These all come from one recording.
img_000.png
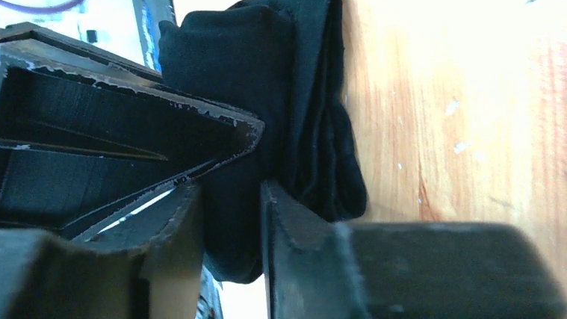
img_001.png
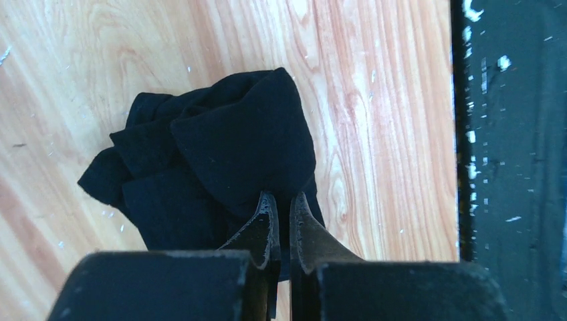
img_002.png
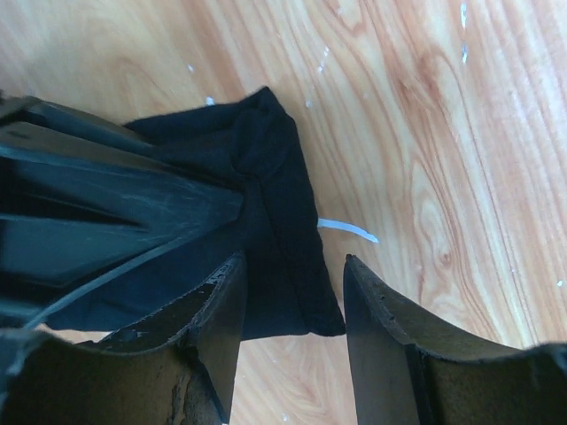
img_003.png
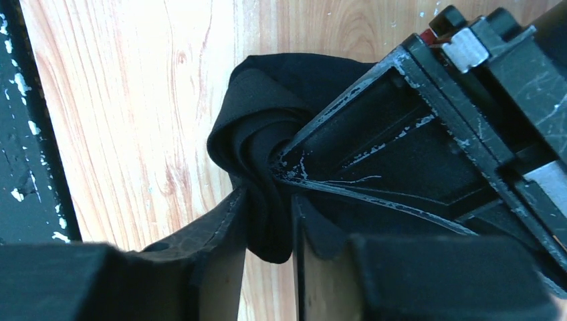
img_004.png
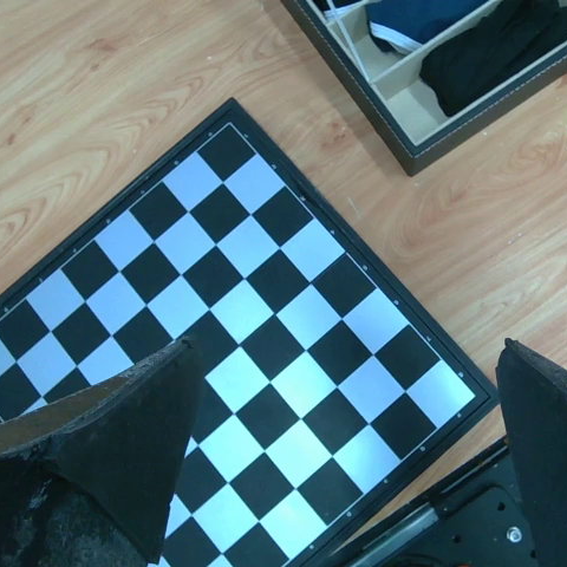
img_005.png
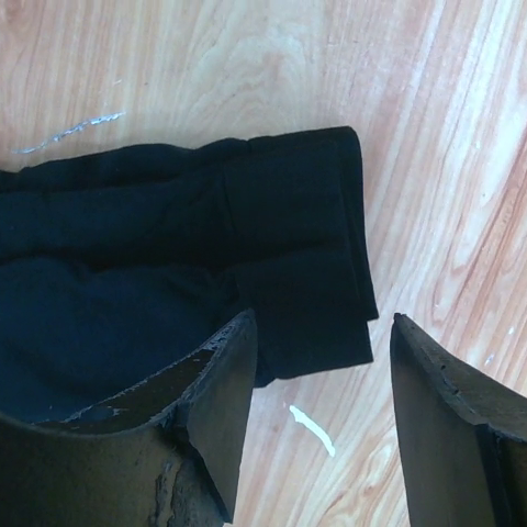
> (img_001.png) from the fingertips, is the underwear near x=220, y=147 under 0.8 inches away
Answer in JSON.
{"estimate": false}
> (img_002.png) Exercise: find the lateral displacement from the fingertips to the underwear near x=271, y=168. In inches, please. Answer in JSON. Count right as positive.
{"right_in": -0.4}
